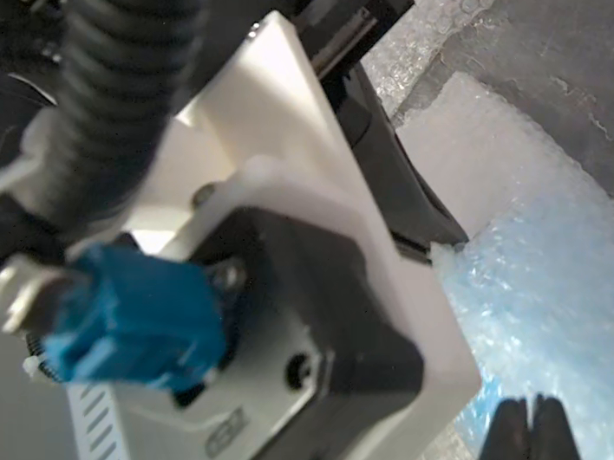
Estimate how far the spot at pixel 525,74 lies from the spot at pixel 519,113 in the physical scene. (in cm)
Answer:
Roughly 2.2 centimeters.
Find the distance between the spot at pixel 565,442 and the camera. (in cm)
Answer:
Roughly 8.5 centimeters.
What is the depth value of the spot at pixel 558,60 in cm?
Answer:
Roughly 27.7 centimeters.
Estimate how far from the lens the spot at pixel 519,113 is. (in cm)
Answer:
Roughly 28.7 centimeters.
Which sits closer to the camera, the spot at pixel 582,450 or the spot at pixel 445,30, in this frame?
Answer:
The spot at pixel 582,450.
